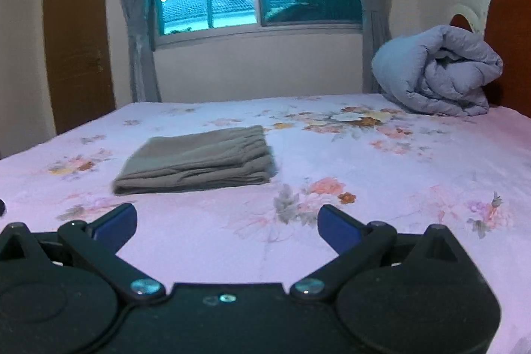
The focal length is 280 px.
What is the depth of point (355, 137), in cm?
65.6
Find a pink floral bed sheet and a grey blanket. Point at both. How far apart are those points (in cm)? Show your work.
Pink floral bed sheet: pixel (367, 157), depth ≈ 52.5 cm
Grey blanket: pixel (226, 157), depth ≈ 49.4 cm
Difference in the image plane ≈ 29.0 cm
Depth difference = 52.5 - 49.4 = 3.1 cm
Total distance = √(difference in the image plane² + depth difference²) = √(29.0² + 3.1²) = 29.2 cm
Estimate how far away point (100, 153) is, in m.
0.76
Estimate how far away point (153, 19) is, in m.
1.93
